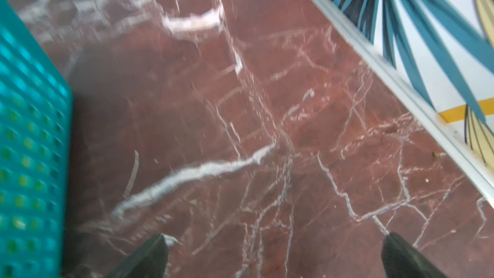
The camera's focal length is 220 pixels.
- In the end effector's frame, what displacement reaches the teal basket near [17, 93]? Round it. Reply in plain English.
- Move the gripper 16 cm to the left, 4 cm up and 6 cm forward.
